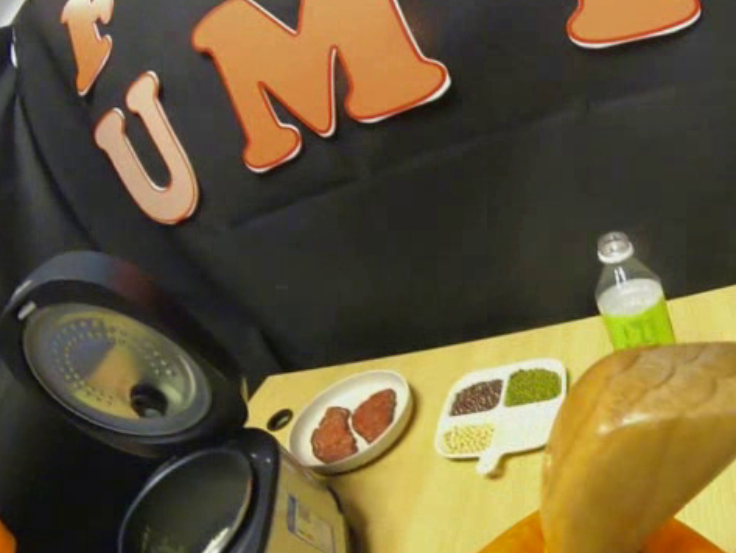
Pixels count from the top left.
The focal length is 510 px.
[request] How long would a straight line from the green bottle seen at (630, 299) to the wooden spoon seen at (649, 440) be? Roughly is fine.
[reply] Somewhere around 33 centimetres.
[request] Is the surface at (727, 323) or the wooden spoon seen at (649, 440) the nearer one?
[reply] The wooden spoon seen at (649, 440) is closer to the camera.
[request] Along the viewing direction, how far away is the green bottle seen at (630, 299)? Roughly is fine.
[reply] Maybe 35 centimetres.
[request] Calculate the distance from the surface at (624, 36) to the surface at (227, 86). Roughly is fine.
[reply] The distance is about 55 centimetres.
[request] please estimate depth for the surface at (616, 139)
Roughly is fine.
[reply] 50 centimetres, roughly.
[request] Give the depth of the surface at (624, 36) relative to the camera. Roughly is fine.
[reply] I'd say 43 centimetres.
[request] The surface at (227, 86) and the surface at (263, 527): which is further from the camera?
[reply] I think the surface at (227, 86).
